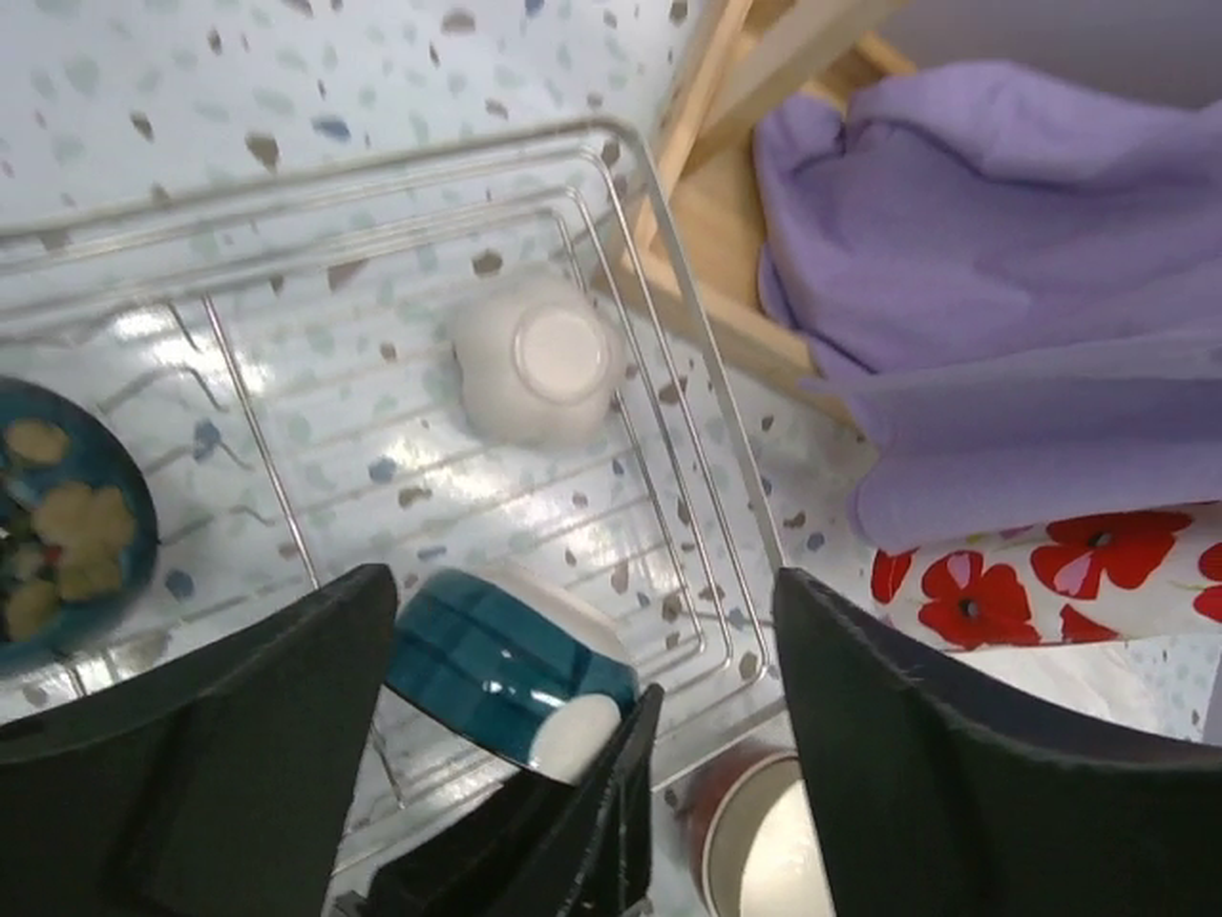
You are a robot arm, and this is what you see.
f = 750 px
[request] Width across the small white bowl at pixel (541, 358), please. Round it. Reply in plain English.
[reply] In reality, the small white bowl at pixel (541, 358) is 0.09 m wide.
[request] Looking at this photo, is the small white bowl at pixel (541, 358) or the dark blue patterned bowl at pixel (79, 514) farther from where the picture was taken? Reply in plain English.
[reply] In this photo, of the small white bowl at pixel (541, 358) and the dark blue patterned bowl at pixel (79, 514), the more distant one is the small white bowl.
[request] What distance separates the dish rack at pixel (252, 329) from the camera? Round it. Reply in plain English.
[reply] Looking through the camera, the dish rack at pixel (252, 329) is about 0.39 m away.
